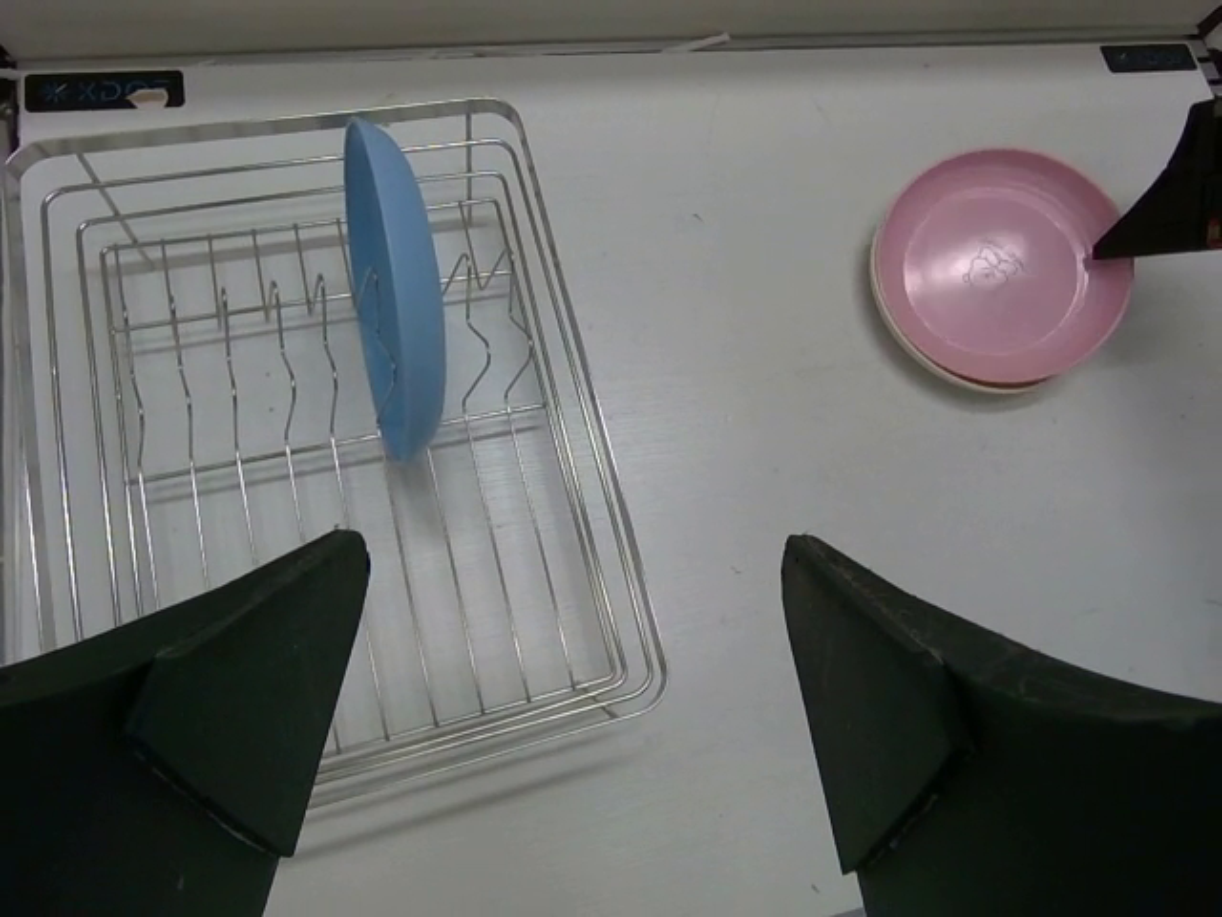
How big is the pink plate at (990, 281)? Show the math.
Actual span: about 20.4 cm
Edge pixels: (902, 193), (1104, 337)
Span in the image = sqrt((1104 - 902)^2 + (337 - 193)^2) = 248 px
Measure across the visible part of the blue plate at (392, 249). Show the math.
Actual span: about 17.1 cm
Edge pixels: (381, 130), (413, 455)
Span in the image = sqrt((413 - 381)^2 + (455 - 130)^2) = 327 px
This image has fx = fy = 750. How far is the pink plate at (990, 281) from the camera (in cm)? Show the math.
Depth = focal length * actual span / span in the image = 750 * 20.4 / 248 = 61.7 cm
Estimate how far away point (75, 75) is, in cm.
57.5
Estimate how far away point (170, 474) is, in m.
0.498
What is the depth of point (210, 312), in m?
0.537
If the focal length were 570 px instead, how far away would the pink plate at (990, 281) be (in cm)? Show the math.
Depth = focal length * actual span / span in the image = 570 * 20.4 / 248 = 46.9 cm
